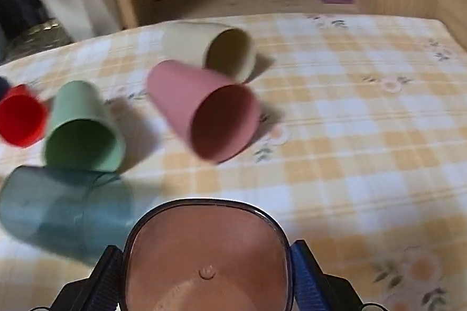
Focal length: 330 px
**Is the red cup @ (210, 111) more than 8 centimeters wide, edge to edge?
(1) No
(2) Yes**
(1)

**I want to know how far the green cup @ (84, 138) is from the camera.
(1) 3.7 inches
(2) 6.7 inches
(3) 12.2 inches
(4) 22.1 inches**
(3)

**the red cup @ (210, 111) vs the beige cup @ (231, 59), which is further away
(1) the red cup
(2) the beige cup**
(2)

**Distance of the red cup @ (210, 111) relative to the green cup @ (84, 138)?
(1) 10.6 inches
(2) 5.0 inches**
(2)

